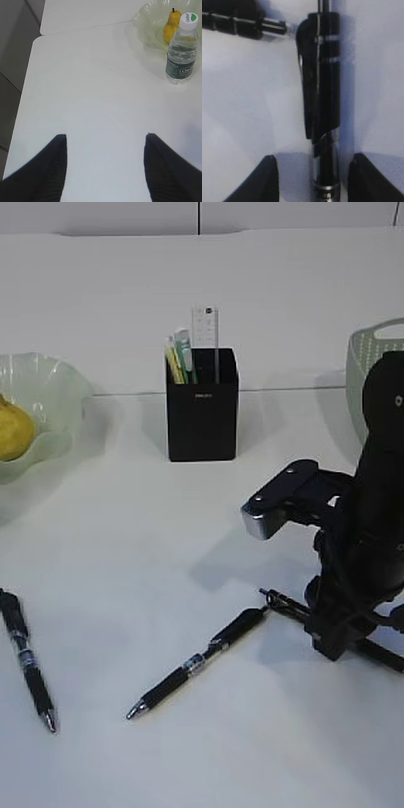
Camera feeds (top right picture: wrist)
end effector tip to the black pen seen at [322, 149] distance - 0.5 in
